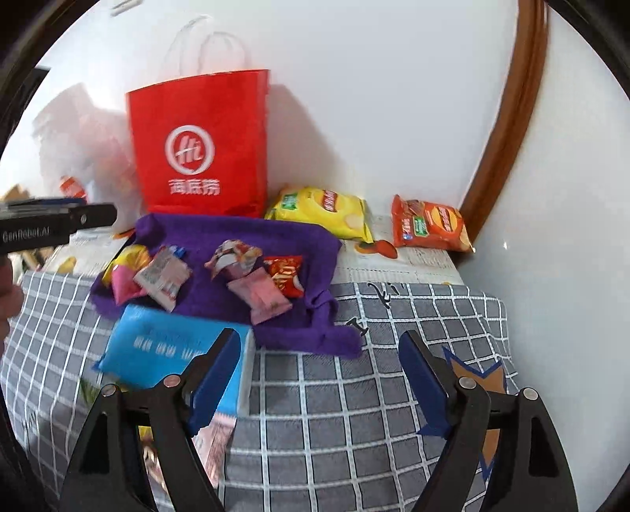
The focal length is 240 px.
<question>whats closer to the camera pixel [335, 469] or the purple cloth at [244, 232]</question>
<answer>pixel [335, 469]</answer>
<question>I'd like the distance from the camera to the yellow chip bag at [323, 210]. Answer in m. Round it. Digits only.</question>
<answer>0.42</answer>
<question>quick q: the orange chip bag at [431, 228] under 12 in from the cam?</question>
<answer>No</answer>
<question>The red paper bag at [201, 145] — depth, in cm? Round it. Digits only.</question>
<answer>30</answer>
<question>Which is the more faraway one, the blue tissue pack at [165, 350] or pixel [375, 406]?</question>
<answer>pixel [375, 406]</answer>
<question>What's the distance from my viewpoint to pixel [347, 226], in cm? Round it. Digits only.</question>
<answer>42</answer>
